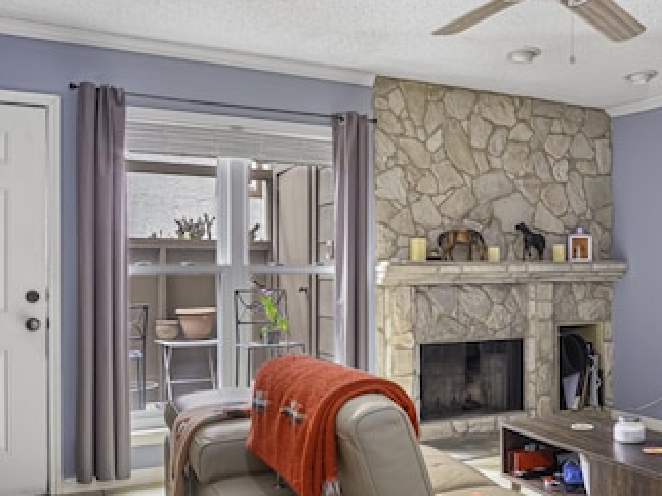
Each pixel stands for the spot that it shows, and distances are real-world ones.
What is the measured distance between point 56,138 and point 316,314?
1910mm

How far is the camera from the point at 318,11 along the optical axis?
3.64 metres

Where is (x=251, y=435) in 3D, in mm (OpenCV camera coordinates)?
(-237, 577, 2207)

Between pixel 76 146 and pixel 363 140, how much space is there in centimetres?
169

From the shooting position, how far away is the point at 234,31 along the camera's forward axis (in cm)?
401

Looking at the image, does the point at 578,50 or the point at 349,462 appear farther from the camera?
the point at 578,50

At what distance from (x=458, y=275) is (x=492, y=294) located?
0.43 meters

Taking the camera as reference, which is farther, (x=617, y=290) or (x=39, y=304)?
(x=617, y=290)

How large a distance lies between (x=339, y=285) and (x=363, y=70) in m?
1.41

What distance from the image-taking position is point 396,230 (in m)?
4.83

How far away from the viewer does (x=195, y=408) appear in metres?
2.67

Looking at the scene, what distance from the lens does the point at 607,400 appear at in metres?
5.34

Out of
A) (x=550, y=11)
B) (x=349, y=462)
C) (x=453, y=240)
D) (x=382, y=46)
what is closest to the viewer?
(x=349, y=462)

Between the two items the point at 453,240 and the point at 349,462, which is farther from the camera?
the point at 453,240

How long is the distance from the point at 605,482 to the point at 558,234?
9.84ft

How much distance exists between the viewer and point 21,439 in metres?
3.99

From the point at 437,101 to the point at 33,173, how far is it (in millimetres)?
2558

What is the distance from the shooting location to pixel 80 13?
383cm

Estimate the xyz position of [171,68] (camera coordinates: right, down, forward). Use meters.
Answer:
(-0.90, -1.03, 4.33)

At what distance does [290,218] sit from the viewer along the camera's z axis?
4.85 metres

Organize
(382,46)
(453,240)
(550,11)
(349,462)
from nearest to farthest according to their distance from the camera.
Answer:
(349,462)
(550,11)
(382,46)
(453,240)

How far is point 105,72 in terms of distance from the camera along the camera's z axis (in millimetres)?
4200

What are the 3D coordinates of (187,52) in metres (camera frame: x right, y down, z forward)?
(-0.80, -1.13, 4.33)
